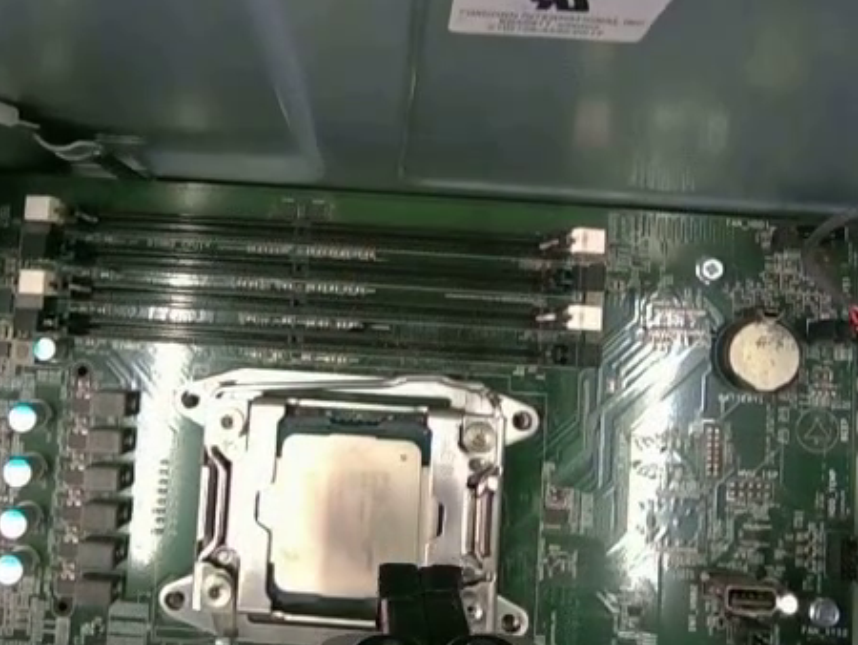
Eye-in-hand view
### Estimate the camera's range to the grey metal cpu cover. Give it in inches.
Approx. 8.2 inches

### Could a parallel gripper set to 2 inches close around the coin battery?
Yes

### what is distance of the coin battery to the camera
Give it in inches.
Approx. 8.2 inches

